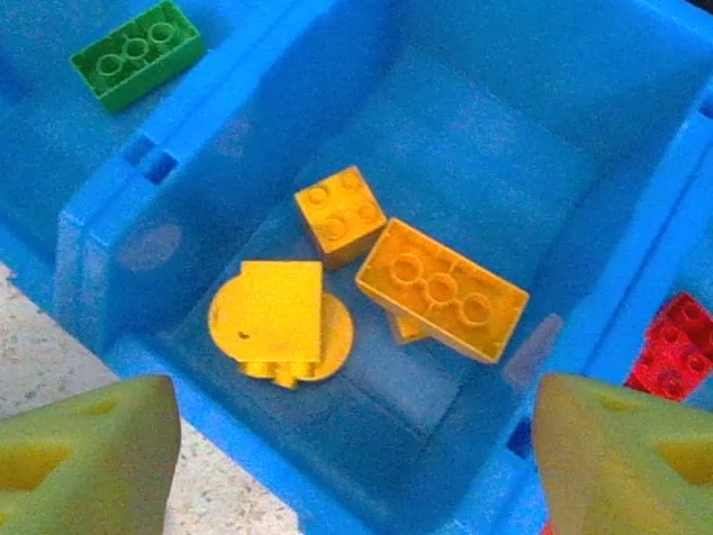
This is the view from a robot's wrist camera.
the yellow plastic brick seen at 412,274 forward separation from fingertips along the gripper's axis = 142 mm
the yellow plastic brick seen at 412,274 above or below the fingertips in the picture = above
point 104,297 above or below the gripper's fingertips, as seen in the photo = above
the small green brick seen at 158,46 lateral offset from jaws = left by 104 mm
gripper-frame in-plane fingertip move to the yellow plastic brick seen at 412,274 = right by 25 mm, then down by 76 mm
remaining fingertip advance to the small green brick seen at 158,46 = 258 mm
